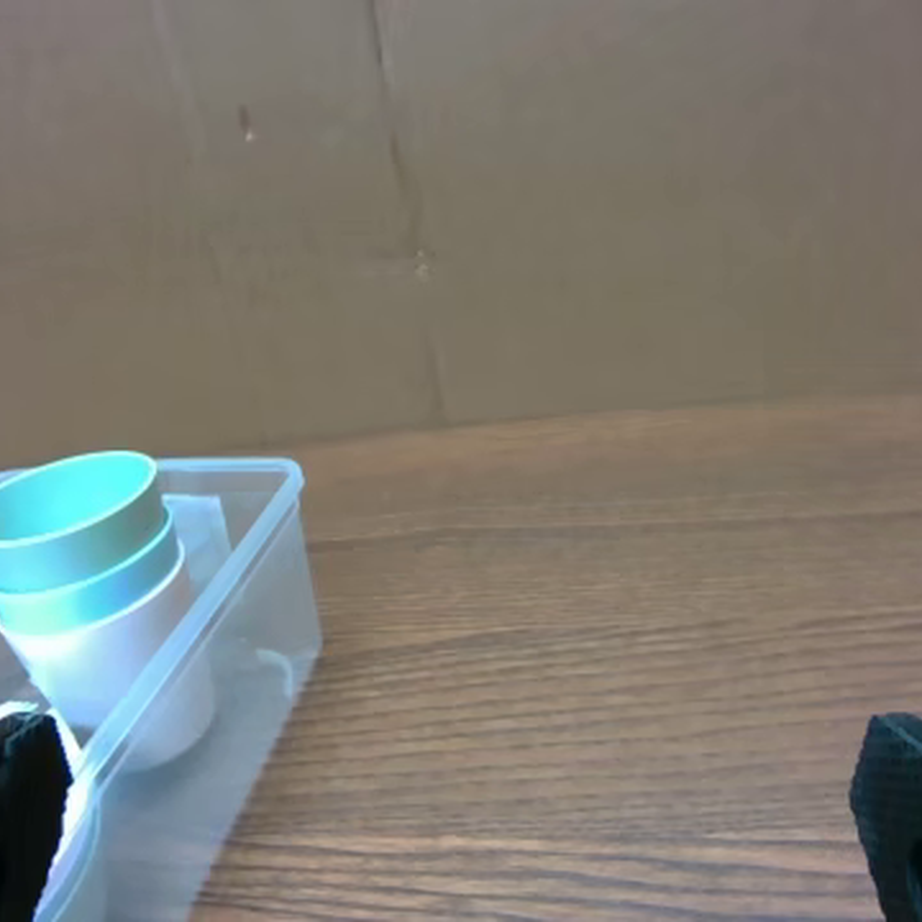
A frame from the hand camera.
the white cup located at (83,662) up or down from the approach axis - down
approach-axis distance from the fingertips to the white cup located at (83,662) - 0.182 metres
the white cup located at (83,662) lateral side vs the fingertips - left
